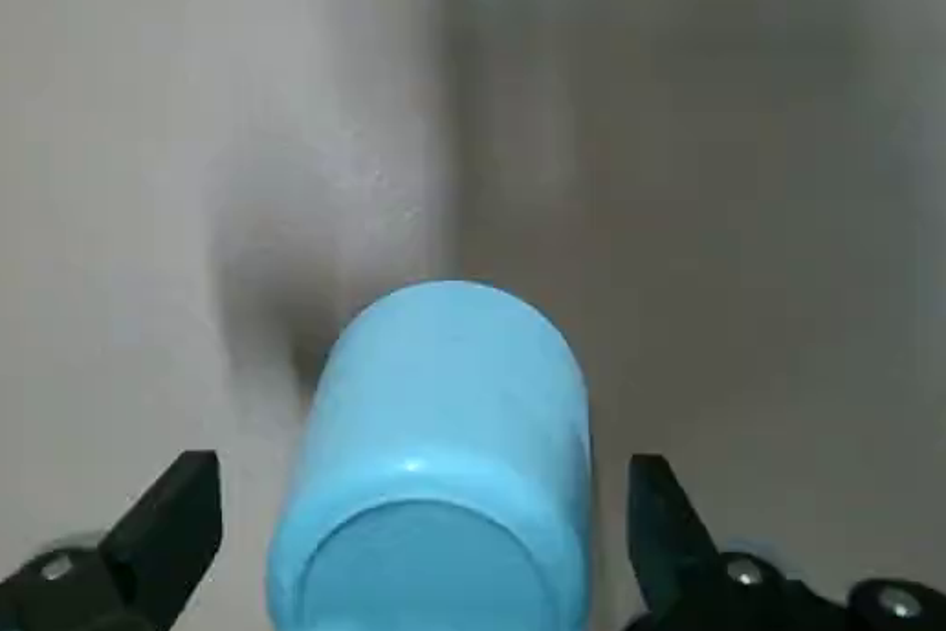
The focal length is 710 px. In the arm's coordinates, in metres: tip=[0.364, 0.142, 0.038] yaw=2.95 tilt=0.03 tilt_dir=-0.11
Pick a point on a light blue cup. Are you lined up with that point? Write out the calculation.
Light blue cup: at (435, 422)
Spot straight below the gripper: (429, 470)
Error right in the picture ≈ 0.005 m
Error up in the picture ≈ 0.023 m
Picture right, in the arm's axes = (cos(yaw), sin(yaw)) = (cos(2.95), sin(2.95)) = (-0.982, 0.190)
Picture up, in the arm's axes = (-sin(yaw), cos(yaw)) = (-0.190, -0.982)
Move = error right · picture right + error up · picture up = 0.005 · (-0.982, 0.190) + 0.023 · (-0.190, -0.982) = (-0.009, -0.022) m
New position = tip + move = (0.364, 0.142) + (-0.009, -0.022) = (0.355, 0.120) m
Length of the move = √((-0.009)² + (-0.022)²) = 0.024 m
Lined up (within 0.02 m)? 0.024 ≥ 0.02, so no
